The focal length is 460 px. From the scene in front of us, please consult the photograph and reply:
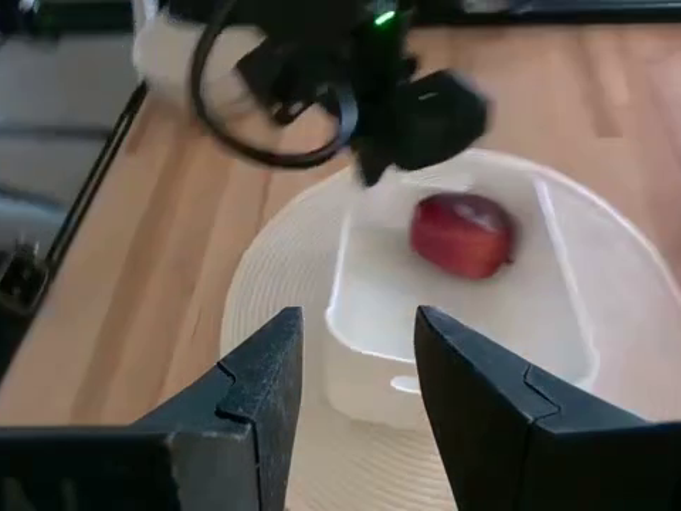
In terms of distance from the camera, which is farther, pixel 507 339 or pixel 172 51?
pixel 172 51

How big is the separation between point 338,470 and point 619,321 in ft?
0.784

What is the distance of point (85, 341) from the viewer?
386 mm

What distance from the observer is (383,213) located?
424 mm

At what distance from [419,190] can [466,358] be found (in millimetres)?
336

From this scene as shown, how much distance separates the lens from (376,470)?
1.026 feet

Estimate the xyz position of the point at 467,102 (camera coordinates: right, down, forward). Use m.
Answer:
(0.070, -0.084, 0.256)

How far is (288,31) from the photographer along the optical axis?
0.835ft

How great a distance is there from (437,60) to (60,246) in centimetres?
46.8

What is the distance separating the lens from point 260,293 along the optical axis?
397 mm

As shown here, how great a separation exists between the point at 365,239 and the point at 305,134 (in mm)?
157

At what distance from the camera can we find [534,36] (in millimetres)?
570

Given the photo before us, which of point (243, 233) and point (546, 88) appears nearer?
point (243, 233)

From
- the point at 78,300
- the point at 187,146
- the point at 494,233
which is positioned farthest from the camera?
the point at 187,146

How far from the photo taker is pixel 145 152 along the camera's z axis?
20.11 inches

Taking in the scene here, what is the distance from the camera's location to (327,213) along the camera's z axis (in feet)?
1.439

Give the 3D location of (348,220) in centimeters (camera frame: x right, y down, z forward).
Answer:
(0.7, -3.2, 42.9)
